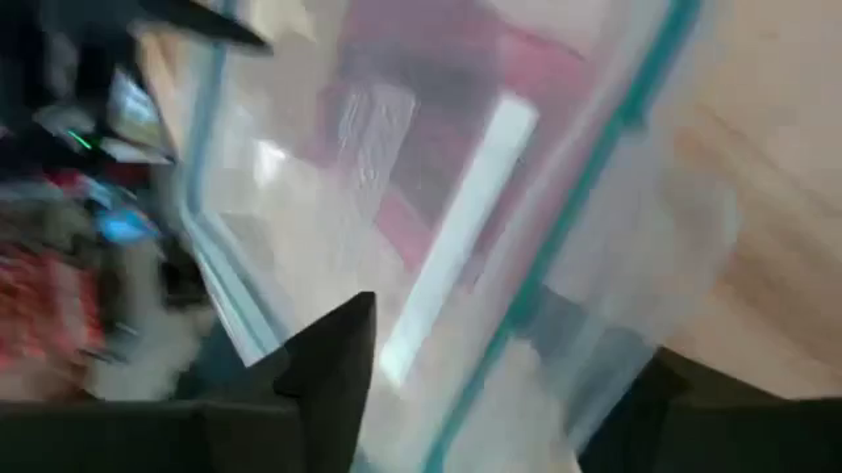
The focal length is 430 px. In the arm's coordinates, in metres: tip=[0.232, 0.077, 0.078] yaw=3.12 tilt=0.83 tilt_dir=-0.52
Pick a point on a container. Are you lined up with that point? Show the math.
Container: pixel (428, 168)
Going straight down, the gripper lands at: (578, 288)
Offset right in the picture ≈ -0.072 m
Offset up in the picture ≈ 0.052 m
Picture right, in the arm's axes = (cos(yaw), sin(yaw)) = (cos(3.12), sin(3.12)) = (-1.000, 0.022)
Picture up, in the arm's axes = (-sin(yaw), cos(yaw)) = (-0.022, -1.000)
Move = offset right × picture right + offset up × picture up = -0.072 × (-1.000, 0.022) + 0.052 × (-0.022, -1.000) = (0.071, -0.054) m
Goal = tip + move = (0.232, 0.077) + (0.071, -0.054) = (0.303, 0.023) m
Distance to move = √(0.071² + (-0.054)²) = 0.089 m
Lined up (within 0.02 m)? 0.089 ≥ 0.02, so no
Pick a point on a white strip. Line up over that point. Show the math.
White strip: pixel (509, 129)
Going straight down, the gripper lands at: (578, 288)
Offset right in the picture ≈ -0.027 m
Offset up in the picture ≈ 0.064 m
Picture right, in the arm's axes = (cos(yaw), sin(yaw)) = (cos(3.12), sin(3.12)) = (-1.000, 0.022)
Picture up, in the arm's axes = (-sin(yaw), cos(yaw)) = (-0.022, -1.000)
Move = offset right × picture right + offset up × picture up = -0.027 × (-1.000, 0.022) + 0.064 × (-0.022, -1.000) = (0.026, -0.065) m
Goal = tip + move = (0.232, 0.077) + (0.026, -0.065) = (0.258, 0.012) m
Distance to move = √(0.026² + (-0.065)²) = 0.070 m
Lined up already (within 0.02 m)? 0.070 ≥ 0.02, so no
